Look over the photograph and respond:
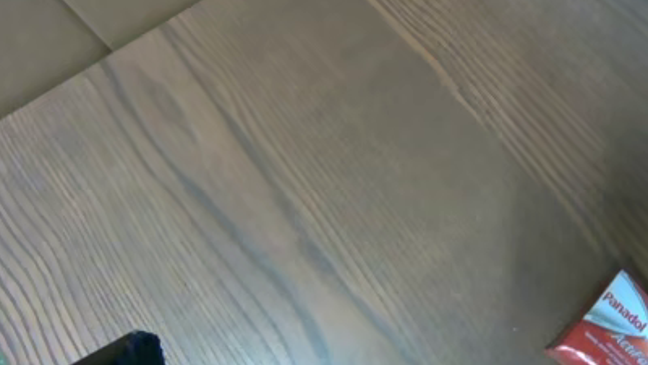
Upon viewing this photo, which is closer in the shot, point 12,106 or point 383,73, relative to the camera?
point 383,73

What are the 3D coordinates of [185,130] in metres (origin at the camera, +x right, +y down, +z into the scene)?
(-0.130, -0.050, 0.527)

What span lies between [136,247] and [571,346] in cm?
37.5

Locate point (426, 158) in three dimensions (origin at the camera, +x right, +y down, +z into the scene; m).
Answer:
(0.096, -0.023, 0.482)

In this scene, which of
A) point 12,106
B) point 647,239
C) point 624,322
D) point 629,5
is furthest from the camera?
point 12,106

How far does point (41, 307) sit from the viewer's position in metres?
0.488

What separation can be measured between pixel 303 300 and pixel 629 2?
1.468ft

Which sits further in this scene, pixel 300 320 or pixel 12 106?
pixel 12 106

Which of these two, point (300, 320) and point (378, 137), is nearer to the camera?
point (300, 320)

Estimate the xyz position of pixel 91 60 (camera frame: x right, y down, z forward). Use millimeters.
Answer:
(-236, -126, 577)

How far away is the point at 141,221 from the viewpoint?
502mm

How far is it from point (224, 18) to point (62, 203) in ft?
0.777

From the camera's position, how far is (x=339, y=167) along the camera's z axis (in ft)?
1.611

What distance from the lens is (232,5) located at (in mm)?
570

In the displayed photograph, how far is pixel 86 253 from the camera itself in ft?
1.636

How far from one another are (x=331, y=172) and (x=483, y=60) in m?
0.190

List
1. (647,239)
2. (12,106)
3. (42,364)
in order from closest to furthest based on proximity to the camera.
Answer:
(647,239)
(42,364)
(12,106)

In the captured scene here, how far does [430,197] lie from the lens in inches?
18.48

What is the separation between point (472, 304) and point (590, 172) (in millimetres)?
165

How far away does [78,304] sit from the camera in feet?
1.588

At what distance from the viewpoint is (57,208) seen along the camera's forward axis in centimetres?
51.8

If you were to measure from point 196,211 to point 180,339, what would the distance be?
0.363 feet

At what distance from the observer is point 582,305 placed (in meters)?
0.419
